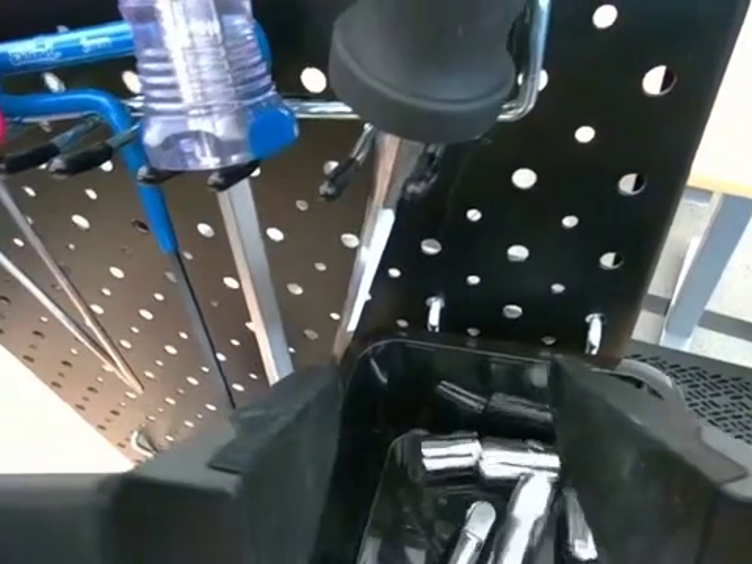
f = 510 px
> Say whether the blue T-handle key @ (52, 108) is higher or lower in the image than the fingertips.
higher
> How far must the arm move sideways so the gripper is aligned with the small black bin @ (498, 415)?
2.4 centimetres to the right
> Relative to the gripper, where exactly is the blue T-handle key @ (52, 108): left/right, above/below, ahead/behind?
9.4 centimetres to the left; 5.3 centimetres up; 3.2 centimetres forward
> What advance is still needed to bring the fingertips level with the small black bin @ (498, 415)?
5.3 centimetres
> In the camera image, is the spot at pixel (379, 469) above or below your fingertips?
below
